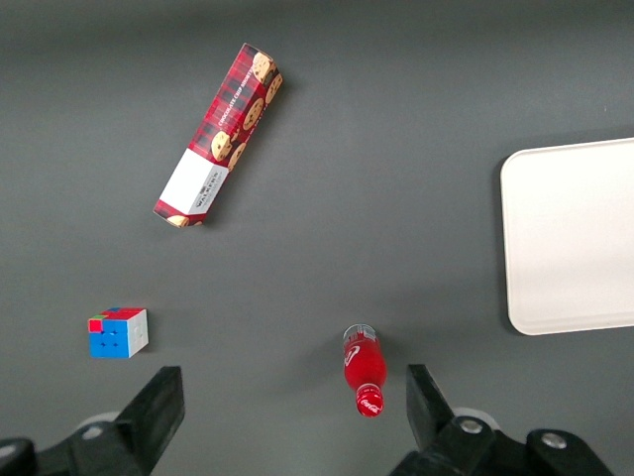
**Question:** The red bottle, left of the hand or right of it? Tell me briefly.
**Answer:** That's right.

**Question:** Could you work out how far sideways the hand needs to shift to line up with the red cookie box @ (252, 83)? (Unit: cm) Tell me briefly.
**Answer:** For the red cookie box: 6.7cm left.

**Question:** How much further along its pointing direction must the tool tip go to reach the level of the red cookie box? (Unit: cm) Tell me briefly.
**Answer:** 32.9cm in the pointing direction.

